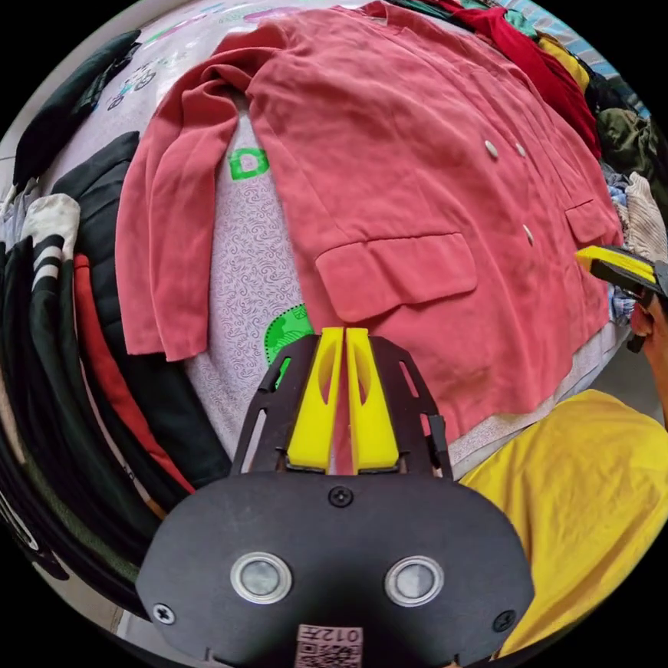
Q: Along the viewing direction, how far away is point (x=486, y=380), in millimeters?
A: approx. 208 mm
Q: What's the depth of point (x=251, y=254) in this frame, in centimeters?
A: approx. 17.7 cm
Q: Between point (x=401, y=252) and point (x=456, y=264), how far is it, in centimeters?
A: approx. 6.0 cm
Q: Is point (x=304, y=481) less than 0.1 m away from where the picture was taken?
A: yes
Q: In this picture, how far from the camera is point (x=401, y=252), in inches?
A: approx. 7.2 in
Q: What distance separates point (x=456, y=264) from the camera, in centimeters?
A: approx. 18.6 cm
